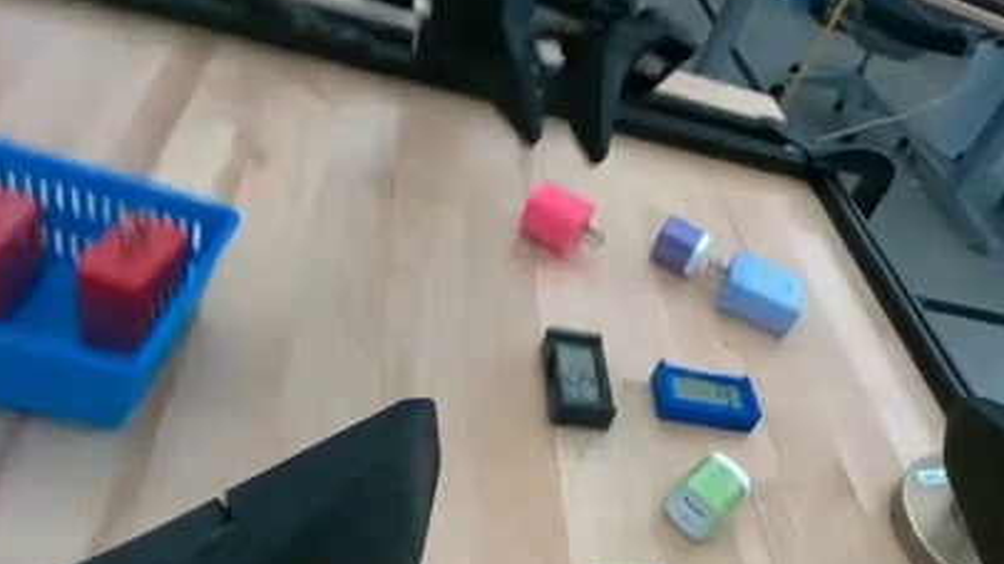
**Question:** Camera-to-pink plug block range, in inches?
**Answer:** 21.2 inches

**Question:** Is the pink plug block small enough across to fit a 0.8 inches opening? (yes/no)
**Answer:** no

